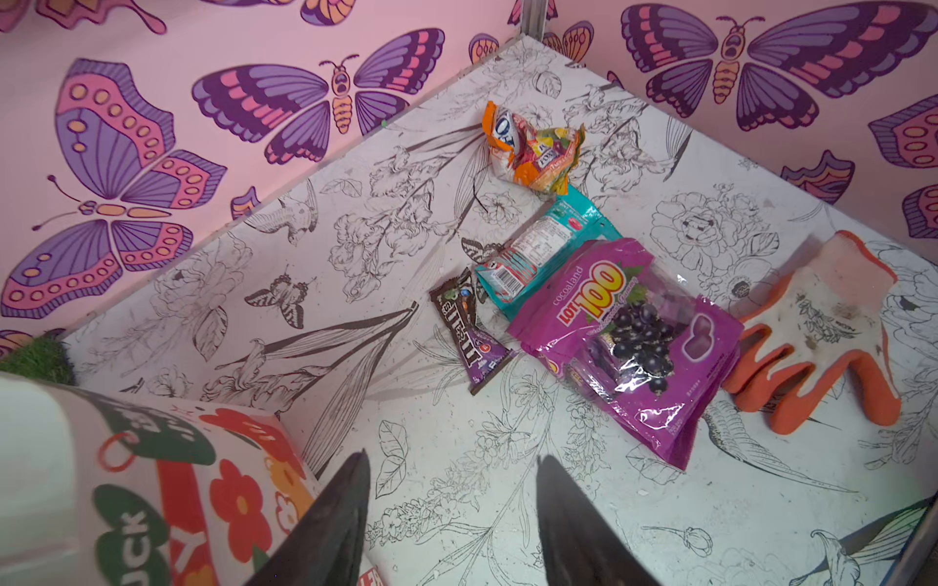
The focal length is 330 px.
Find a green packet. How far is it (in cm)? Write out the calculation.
Position in the image: (519, 269)
Opposite edges: (491, 297), (598, 210)
Apparent span = sqrt((598 - 491)**2 + (297 - 210)**2) = 138 px
True span ~ 16.8 cm
Depth = focal length * true span / apparent span = 330 * 16.8 / 138 = 40.2 cm
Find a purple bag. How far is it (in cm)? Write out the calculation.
Position in the image: (643, 345)
Opposite edges: (595, 398), (681, 288)
Apparent span = sqrt((681 - 595)**2 + (398 - 288)**2) = 140 px
True span ~ 11.7 cm
Depth = focal length * true span / apparent span = 330 * 11.7 / 140 = 27.6 cm
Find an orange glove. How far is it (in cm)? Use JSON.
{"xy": [819, 324], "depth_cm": 32.4}
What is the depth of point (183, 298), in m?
0.440
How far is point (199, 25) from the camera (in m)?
0.360
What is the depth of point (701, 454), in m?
0.306
